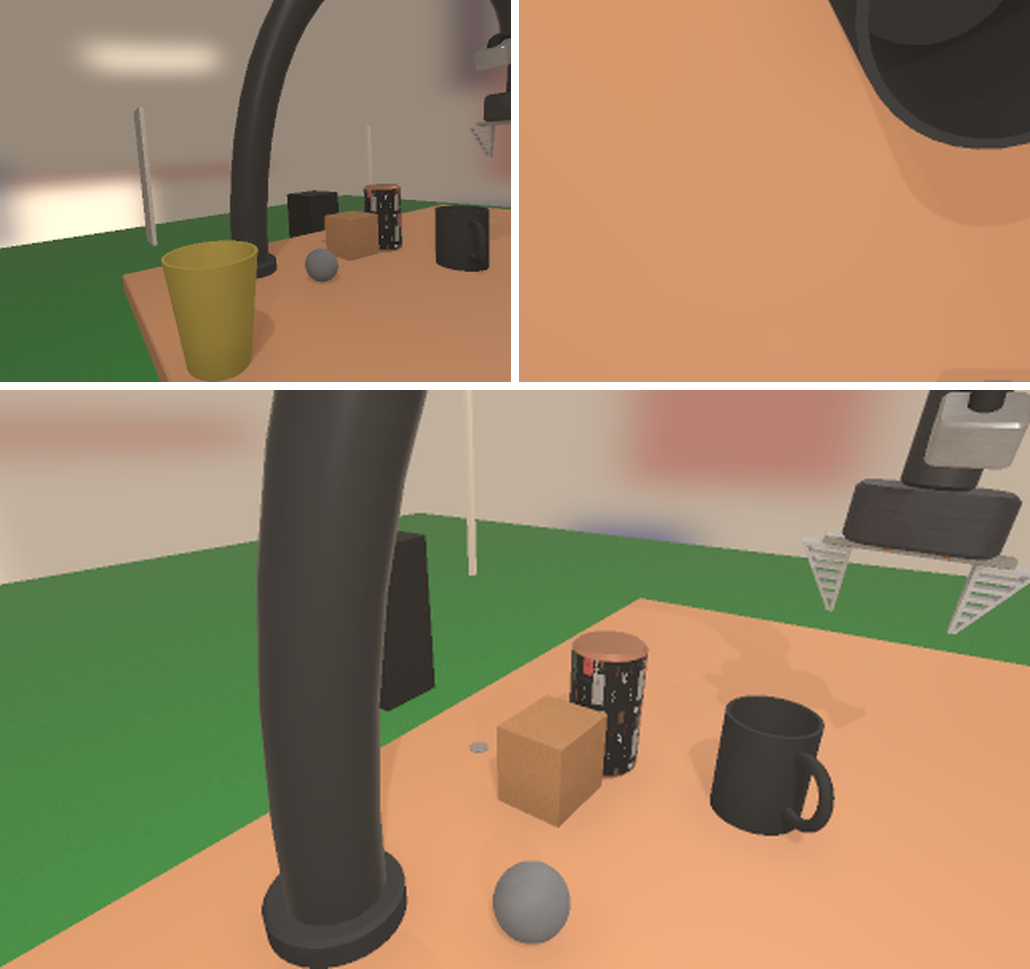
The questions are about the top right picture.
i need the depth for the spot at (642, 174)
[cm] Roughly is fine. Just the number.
31
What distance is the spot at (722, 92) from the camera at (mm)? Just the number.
294
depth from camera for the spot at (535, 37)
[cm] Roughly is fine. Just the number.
28
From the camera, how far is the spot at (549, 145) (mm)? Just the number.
299
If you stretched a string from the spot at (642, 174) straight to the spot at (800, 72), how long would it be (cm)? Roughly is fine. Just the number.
7
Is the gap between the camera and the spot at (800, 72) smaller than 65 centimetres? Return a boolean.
True
